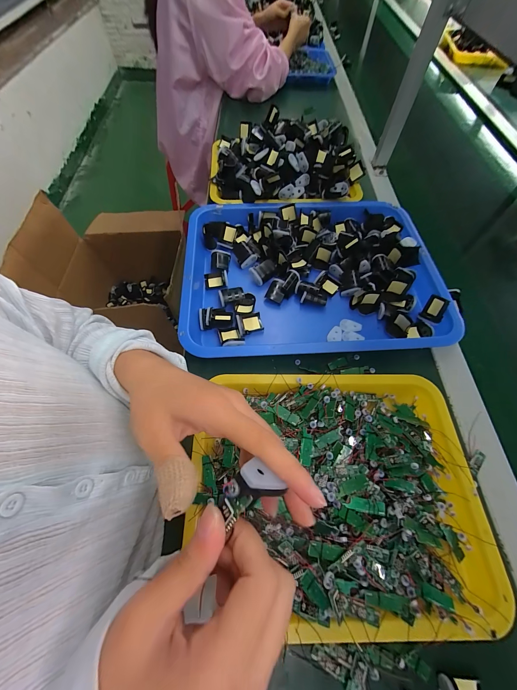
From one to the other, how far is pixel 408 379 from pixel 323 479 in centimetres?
18.4

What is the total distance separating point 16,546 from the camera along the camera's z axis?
0.467 feet

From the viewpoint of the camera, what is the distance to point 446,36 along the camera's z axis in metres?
1.02

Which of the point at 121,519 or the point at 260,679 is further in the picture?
the point at 121,519

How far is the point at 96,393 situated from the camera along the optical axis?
0.21 m

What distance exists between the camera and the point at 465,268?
3.492ft

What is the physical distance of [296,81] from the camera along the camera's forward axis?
0.86m

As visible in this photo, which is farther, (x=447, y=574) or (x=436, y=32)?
(x=436, y=32)

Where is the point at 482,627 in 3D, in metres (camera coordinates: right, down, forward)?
(0.211, 0.265, 0.239)

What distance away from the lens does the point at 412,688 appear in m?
0.24

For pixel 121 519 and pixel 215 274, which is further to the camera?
pixel 215 274

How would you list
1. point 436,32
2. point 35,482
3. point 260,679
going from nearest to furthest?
point 260,679 → point 35,482 → point 436,32

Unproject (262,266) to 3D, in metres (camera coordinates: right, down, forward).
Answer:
(0.007, -0.141, 0.455)

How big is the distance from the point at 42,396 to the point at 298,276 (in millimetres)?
378

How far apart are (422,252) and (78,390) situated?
1.797ft

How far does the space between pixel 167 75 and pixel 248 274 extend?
3.052 ft

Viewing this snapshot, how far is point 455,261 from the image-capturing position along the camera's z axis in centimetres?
111.6

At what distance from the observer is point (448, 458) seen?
314mm

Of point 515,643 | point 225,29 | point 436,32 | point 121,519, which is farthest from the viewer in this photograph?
point 225,29

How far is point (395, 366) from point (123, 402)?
0.39 m

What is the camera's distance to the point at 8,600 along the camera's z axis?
134 mm

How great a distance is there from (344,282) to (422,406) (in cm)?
23.4

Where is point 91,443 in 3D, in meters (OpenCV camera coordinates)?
(-0.125, 0.074, 0.191)
